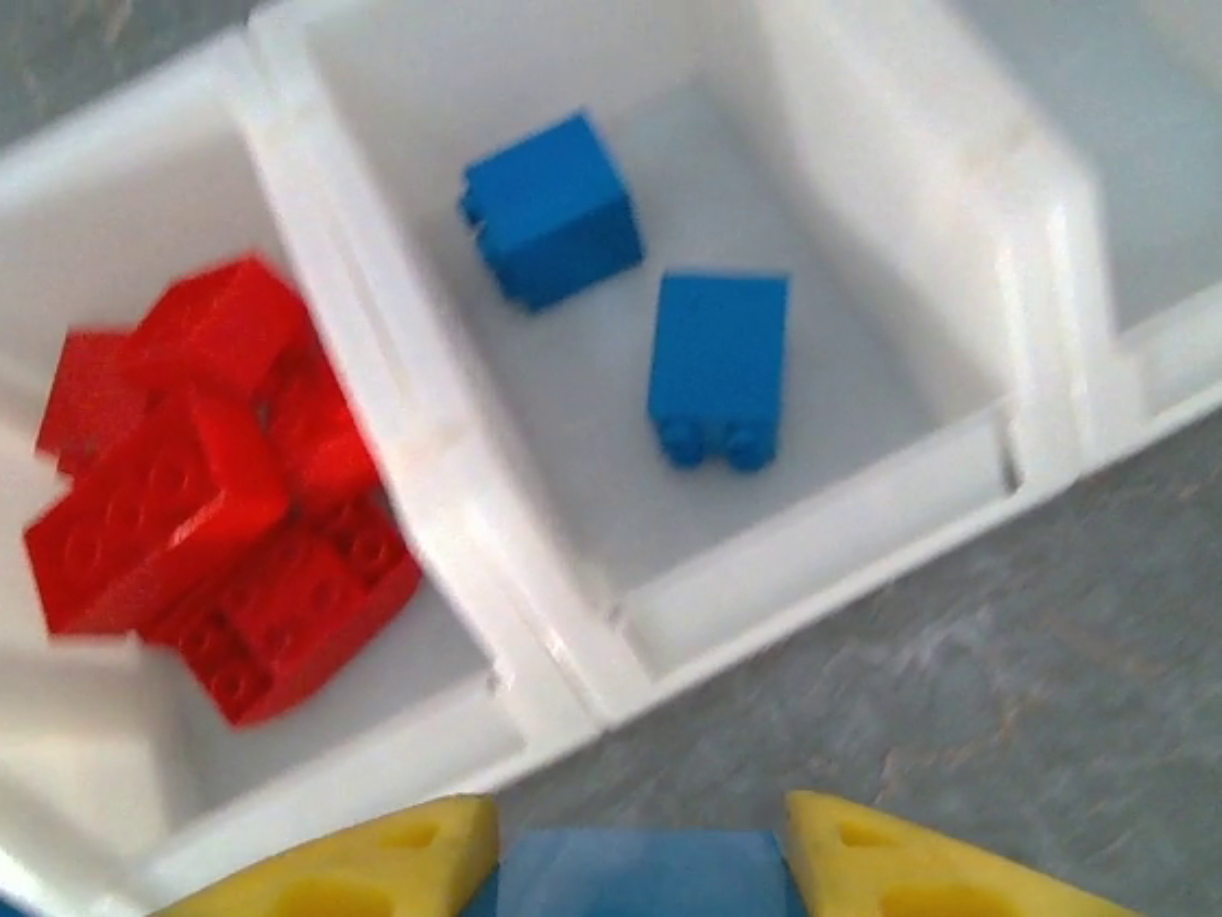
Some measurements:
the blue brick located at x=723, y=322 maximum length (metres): 0.05
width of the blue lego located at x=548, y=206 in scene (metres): 0.04
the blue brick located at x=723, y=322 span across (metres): 0.03
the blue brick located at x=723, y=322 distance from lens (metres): 0.21
